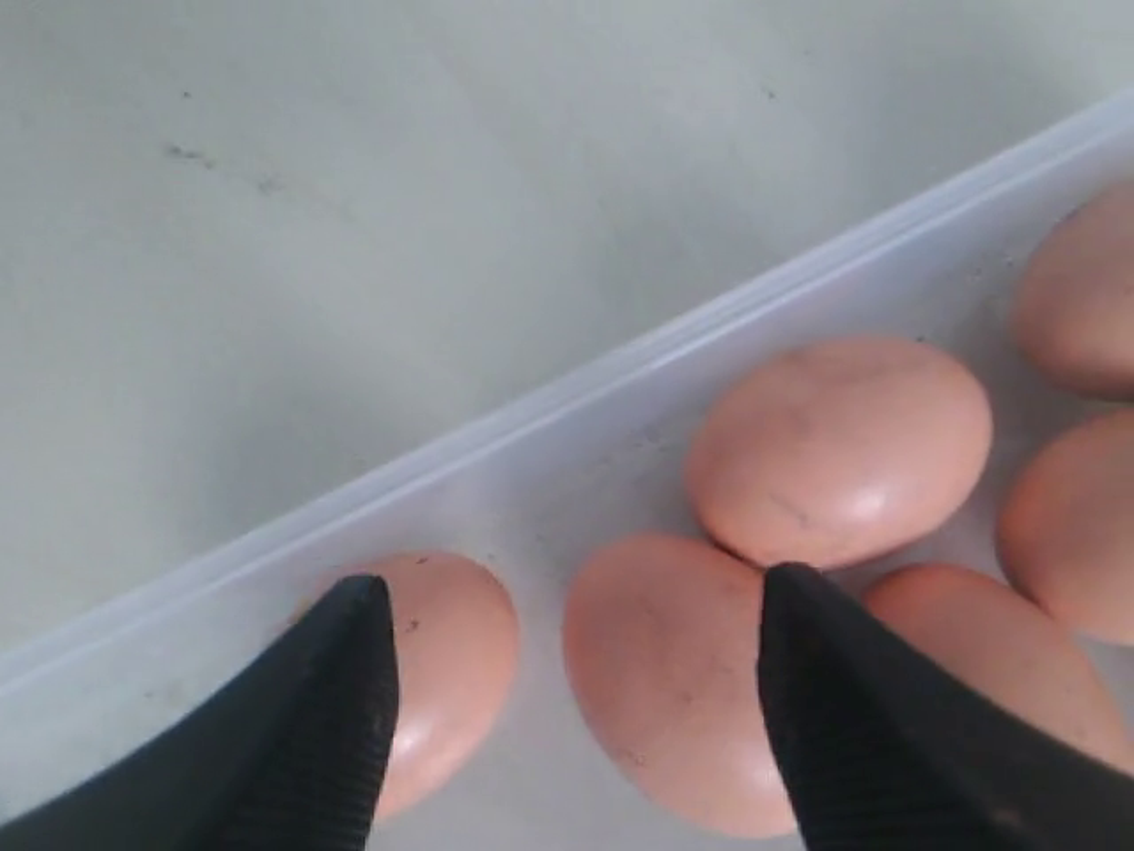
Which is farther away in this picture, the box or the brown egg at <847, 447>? The box, I'd say.
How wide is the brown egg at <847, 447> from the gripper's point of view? My estimate is 1.5 inches.
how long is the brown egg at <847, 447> That's around 2.2 inches.
